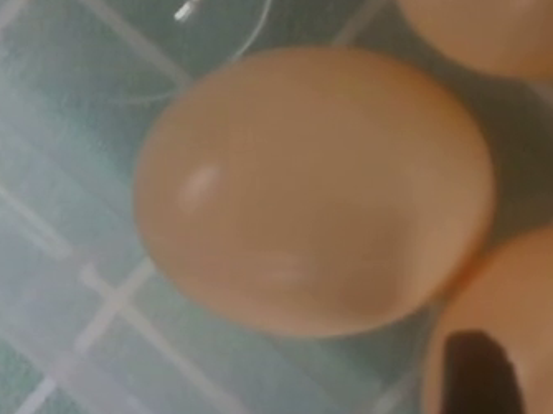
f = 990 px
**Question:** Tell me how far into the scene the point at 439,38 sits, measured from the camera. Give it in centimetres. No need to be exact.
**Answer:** about 13 cm

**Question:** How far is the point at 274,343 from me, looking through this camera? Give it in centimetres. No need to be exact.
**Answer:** about 18 cm

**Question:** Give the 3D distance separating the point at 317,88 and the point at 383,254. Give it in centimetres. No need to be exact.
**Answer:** about 2 cm

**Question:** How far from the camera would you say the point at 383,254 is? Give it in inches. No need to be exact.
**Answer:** about 5 in

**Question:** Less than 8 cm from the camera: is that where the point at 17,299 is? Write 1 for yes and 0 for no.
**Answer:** 0

